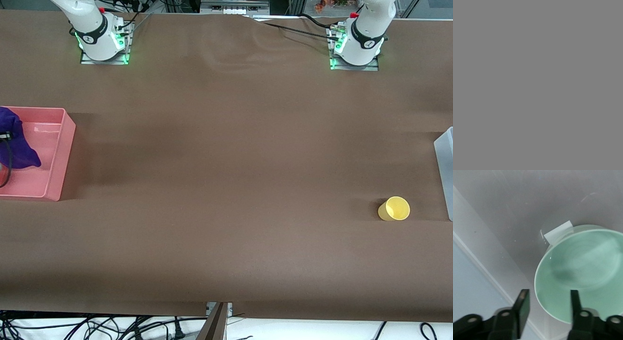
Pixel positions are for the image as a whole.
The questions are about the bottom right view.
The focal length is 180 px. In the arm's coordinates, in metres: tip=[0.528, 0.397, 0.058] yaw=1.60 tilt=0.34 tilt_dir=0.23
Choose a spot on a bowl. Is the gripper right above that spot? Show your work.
Bowl: at (595, 272)
Going straight down, the gripper lands at: (549, 266)
Offset right in the image ≈ 0.061 m
Offset up in the image ≈ -0.017 m
Image right, in the arm's axes = (cos(yaw), sin(yaw)) = (cos(1.60), sin(1.60)) = (-0.029, 1.000)
Image up, in the arm's axes = (-sin(yaw), cos(yaw)) = (-1.000, -0.029)
Move = offset right × image right + offset up × image up = 0.061 × (-0.029, 1.000) + (-0.017) × (-1.000, -0.029) = (0.015, 0.061) m
Goal = tip + move = (0.528, 0.397) + (0.015, 0.061) = (0.543, 0.458) m
Length of the move = √(0.015² + 0.061²) = 0.063 m
Lined up (within 0.02 m)? 0.063 ≥ 0.02, so no
